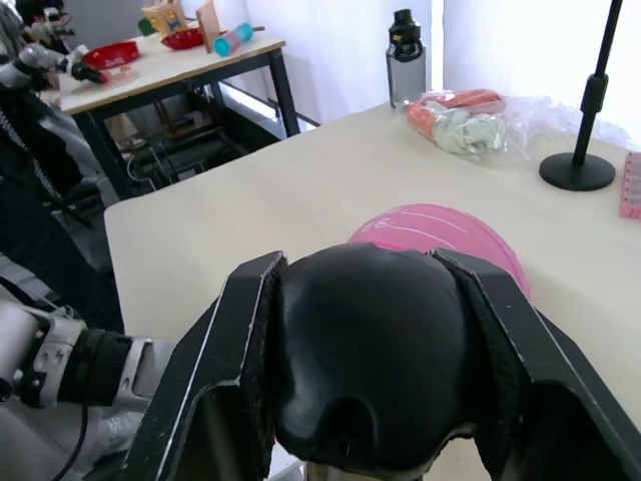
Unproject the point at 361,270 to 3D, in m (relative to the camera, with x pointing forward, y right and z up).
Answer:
(0.074, 0.007, -0.006)

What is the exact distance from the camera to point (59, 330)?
0.312m

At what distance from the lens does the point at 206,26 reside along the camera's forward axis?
1586mm

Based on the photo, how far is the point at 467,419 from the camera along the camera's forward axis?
0.206 feet

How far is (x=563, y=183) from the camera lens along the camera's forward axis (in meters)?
0.585

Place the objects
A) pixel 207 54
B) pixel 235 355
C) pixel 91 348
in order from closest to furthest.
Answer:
pixel 235 355, pixel 91 348, pixel 207 54

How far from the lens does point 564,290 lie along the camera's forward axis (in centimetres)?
44.6

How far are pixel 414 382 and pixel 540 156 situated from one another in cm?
72.0

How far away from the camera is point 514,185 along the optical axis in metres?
0.615

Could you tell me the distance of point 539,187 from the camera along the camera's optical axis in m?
0.602

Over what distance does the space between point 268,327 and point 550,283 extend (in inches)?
18.83

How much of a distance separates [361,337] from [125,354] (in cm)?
32.1

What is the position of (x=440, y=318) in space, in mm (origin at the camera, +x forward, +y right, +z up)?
(67, 20, -14)

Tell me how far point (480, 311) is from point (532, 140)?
71.3 centimetres

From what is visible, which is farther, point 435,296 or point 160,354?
point 160,354

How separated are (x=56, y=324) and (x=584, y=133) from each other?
0.694 meters

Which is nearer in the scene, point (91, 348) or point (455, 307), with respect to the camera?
point (455, 307)

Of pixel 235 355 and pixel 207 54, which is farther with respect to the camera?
pixel 207 54

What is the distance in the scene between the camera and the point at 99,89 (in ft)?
4.610

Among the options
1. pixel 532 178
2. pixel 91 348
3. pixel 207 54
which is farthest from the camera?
pixel 207 54

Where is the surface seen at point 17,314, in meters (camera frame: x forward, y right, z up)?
(0.307, -0.245, -0.061)

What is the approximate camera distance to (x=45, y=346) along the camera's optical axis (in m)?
0.303

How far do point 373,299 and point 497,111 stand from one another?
75.1 cm
